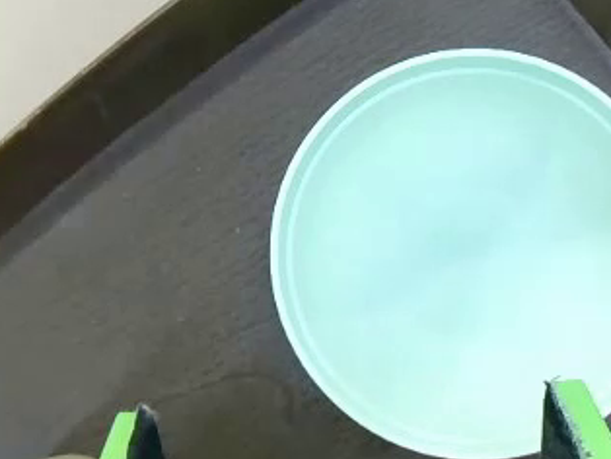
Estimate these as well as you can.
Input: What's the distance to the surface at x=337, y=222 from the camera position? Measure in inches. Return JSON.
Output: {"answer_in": 7.7}
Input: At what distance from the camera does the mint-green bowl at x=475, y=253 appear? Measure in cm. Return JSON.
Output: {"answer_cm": 19.4}
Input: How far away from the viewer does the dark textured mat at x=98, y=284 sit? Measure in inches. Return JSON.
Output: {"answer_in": 10.4}
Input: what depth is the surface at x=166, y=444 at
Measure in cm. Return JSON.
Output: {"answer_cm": 25.3}
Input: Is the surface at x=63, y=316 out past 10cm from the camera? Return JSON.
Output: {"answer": true}
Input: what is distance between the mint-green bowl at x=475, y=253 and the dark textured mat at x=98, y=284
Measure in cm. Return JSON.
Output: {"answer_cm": 14.6}
